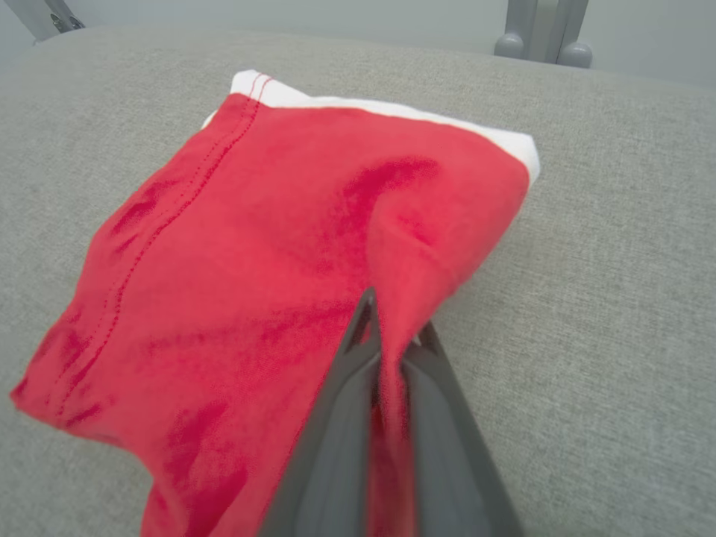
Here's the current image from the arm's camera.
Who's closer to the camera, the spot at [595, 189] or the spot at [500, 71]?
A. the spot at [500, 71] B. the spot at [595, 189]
B.
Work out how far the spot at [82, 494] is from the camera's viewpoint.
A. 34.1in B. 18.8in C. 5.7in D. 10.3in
C.
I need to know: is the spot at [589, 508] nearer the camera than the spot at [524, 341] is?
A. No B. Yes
B.
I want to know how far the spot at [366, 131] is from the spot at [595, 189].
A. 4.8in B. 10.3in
A.
